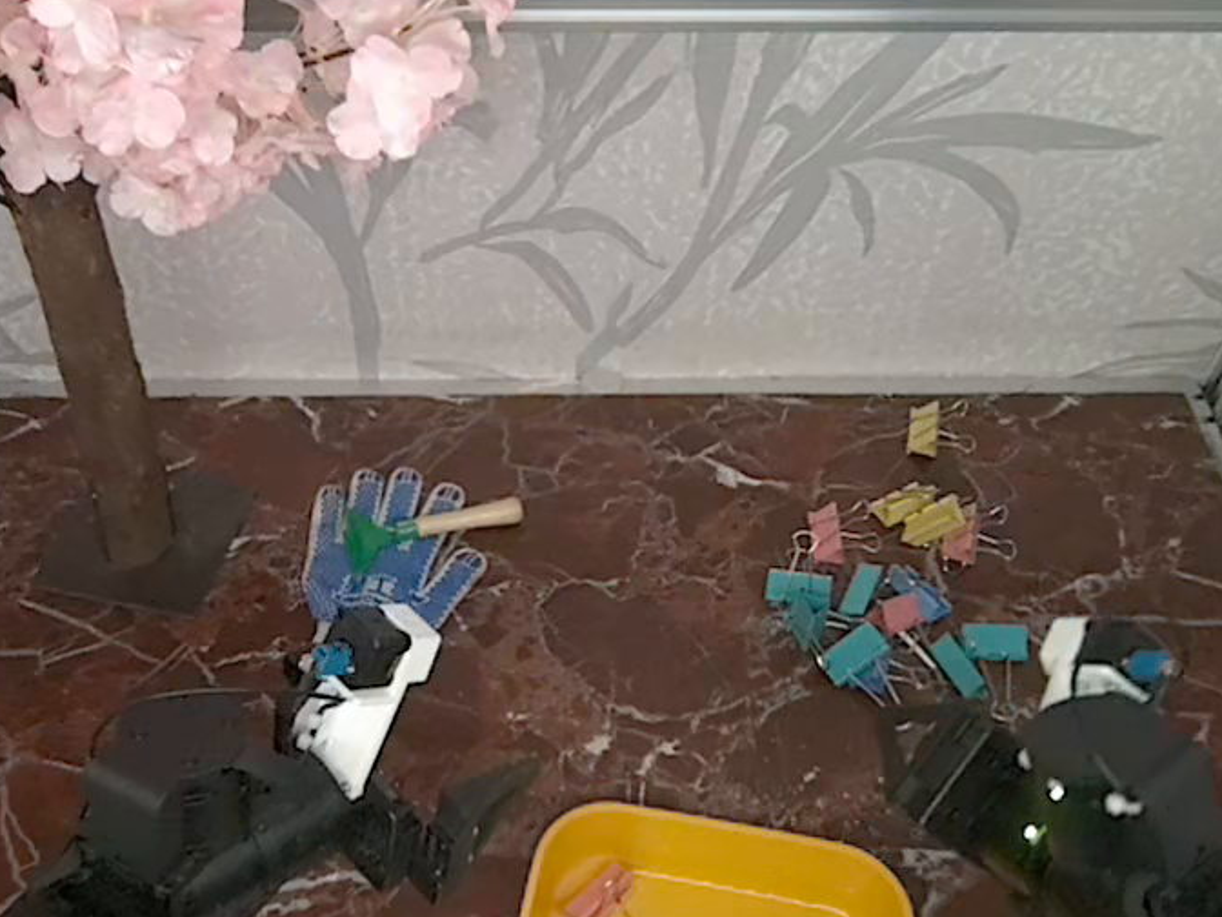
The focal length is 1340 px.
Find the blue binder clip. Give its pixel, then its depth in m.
(902, 583), 1.057 m
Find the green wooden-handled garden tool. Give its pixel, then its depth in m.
(370, 537), 1.116 m
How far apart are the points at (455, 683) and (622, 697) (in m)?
0.130
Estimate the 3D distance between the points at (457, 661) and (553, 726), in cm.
9.7
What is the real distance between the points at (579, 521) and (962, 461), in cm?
34.8
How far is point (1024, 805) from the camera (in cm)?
65.1
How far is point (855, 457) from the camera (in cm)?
118.8
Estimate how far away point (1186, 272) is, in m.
1.186
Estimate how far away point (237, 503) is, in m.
1.157
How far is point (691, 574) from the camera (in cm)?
110.2
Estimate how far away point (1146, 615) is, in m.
1.079
